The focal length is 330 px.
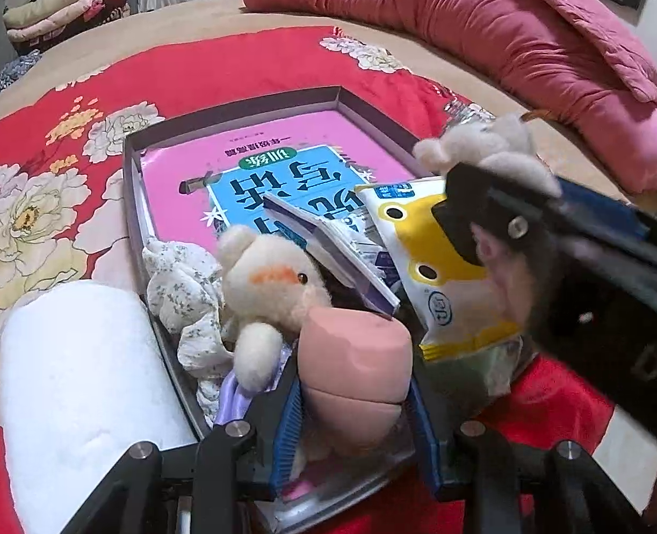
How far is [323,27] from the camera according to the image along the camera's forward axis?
1.888 ft

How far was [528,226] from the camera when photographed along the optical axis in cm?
7.2

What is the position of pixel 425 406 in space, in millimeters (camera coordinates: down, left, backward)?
(39, -27, -83)

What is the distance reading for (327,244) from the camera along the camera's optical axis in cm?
13.4

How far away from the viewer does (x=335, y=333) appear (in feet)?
0.318

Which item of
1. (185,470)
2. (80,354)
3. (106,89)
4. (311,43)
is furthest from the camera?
(311,43)

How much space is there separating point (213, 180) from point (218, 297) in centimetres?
15.1

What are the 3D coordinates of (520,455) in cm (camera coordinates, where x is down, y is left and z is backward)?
(4.8, -4.8, -6.3)

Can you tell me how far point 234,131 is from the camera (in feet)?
0.931

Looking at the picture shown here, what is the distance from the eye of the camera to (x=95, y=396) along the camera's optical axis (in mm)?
81

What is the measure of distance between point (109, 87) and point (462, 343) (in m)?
0.561

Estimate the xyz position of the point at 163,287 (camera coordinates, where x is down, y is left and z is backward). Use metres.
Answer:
(0.008, 0.071, -0.128)

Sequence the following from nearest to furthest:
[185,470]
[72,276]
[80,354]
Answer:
[185,470]
[80,354]
[72,276]

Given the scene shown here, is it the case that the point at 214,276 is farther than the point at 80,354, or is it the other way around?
the point at 214,276

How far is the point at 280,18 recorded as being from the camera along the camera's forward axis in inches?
28.29

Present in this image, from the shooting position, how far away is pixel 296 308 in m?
0.121

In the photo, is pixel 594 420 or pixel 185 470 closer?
pixel 185 470

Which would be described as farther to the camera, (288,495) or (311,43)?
(311,43)

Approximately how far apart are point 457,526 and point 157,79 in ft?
1.883

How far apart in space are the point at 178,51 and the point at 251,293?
1.864 feet

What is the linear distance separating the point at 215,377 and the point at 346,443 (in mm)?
56

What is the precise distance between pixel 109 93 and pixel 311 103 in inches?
12.81

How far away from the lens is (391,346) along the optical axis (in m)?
0.094
